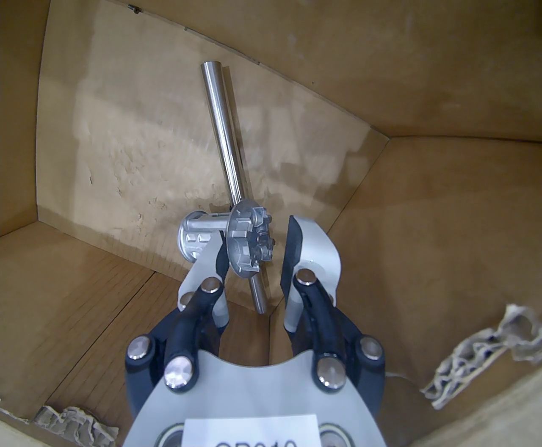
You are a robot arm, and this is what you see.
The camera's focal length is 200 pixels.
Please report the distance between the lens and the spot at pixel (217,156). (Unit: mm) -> 174
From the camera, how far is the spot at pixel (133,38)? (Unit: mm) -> 141
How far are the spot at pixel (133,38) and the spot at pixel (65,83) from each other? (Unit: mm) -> 74
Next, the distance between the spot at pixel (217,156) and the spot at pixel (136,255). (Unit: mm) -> 141
